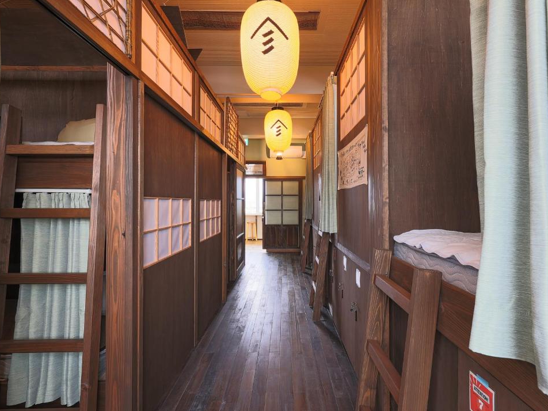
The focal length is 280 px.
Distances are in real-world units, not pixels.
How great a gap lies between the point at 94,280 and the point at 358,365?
1765 millimetres

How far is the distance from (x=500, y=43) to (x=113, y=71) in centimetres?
155

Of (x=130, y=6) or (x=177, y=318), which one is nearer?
(x=130, y=6)

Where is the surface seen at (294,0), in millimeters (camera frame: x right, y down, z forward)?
(211, -2135, 2961)

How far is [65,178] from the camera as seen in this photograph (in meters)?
1.49

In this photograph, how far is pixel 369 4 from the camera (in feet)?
5.51

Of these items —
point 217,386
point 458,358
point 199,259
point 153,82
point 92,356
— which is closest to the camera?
point 458,358

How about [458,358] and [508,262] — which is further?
[458,358]

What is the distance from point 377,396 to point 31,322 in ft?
6.16

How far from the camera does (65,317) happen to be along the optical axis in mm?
1423

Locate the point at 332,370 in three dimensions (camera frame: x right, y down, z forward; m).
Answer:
(0.45, 1.27, 2.13)

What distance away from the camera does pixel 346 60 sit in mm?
2365

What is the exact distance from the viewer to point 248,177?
776cm

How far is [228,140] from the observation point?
3.93m

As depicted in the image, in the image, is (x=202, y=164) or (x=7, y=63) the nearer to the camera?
(x=7, y=63)

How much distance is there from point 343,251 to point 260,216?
23.9 feet

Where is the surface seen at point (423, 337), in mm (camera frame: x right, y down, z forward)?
(492, 436, 924)

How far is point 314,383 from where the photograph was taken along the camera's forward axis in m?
1.97

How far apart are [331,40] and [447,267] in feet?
11.5

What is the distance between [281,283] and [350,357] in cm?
239

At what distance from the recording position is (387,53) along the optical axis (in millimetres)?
1463

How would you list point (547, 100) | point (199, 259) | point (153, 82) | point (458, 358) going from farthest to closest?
point (199, 259) → point (153, 82) → point (458, 358) → point (547, 100)

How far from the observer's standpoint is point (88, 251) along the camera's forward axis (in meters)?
1.38
